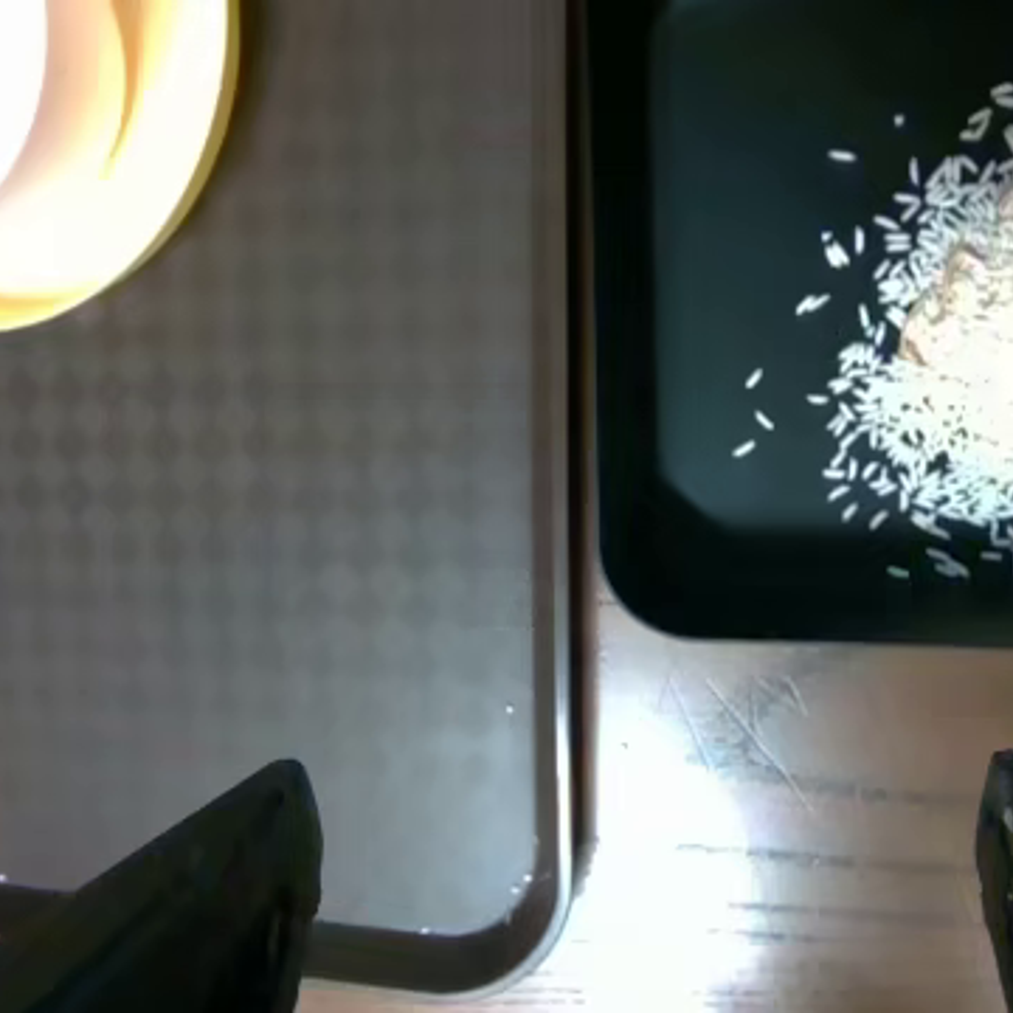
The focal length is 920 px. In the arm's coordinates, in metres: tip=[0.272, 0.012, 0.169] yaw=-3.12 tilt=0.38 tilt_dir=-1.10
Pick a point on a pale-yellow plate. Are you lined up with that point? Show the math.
Pale-yellow plate: pixel (122, 220)
Going straight down, the gripper lands at: (738, 566)
Gap right in the image ≈ -0.195 m
Gap up in the image ≈ 0.106 m
Image right, in the arm's axes = (cos(yaw), sin(yaw)) = (cos(-3.12), sin(-3.12)) = (-1.000, -0.022)
Image up, in the arm's axes = (-sin(yaw), cos(yaw)) = (0.022, -1.000)
Move = gap right × image right + gap up × image up = -0.195 × (-1.000, -0.022) + 0.106 × (0.022, -1.000) = (0.197, -0.102) m
New position = tip + move = (0.272, 0.012) + (0.197, -0.102) = (0.469, -0.090) m
Length of the move = √(0.197² + (-0.102)²) = 0.222 m
Lined up (within 0.02 m)? 0.222 ≥ 0.02, so no
